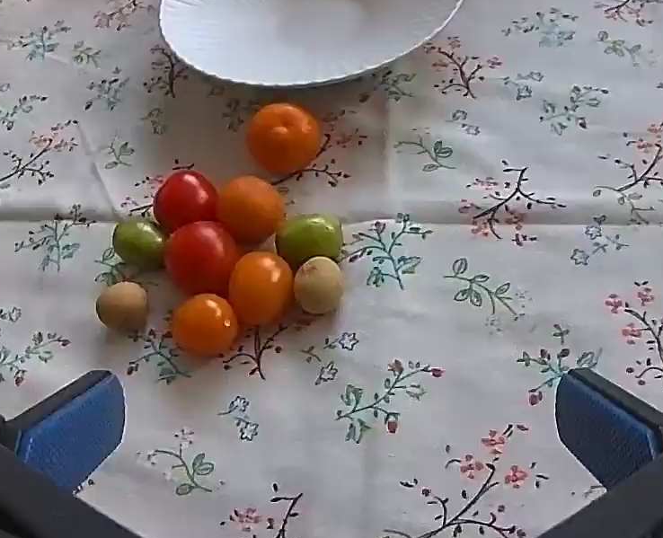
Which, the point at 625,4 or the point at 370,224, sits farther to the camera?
the point at 625,4

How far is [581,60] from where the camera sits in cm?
40.8

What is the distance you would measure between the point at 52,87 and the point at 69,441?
43.6 cm

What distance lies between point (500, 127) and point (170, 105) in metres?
0.218

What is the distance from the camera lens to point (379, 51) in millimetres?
402

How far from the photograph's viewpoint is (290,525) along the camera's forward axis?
0.915 ft

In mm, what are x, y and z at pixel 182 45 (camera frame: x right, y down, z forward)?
(-97, -144, 409)

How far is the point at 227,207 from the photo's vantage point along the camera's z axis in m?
0.351

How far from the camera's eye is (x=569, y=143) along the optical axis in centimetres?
37.2

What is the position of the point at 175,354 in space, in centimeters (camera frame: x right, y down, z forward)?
(-8.0, 4.4, 33.6)

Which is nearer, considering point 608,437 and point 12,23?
point 608,437

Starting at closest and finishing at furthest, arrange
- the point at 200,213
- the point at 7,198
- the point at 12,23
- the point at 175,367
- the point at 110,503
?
the point at 110,503 → the point at 175,367 → the point at 200,213 → the point at 7,198 → the point at 12,23

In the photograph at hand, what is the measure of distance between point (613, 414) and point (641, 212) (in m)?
0.266

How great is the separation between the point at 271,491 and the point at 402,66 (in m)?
0.278

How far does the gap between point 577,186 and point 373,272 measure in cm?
12.6

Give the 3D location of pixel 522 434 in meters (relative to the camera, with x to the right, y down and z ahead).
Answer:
(0.085, 0.075, 0.286)

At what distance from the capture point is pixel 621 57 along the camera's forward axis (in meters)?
0.404

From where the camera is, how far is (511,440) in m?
0.285

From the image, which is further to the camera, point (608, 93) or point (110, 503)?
point (608, 93)

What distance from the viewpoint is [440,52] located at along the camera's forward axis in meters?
0.430

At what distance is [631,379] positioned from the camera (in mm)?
289

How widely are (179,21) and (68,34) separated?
0.459 feet

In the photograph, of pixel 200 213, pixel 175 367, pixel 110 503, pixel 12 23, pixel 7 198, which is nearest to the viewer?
pixel 110 503
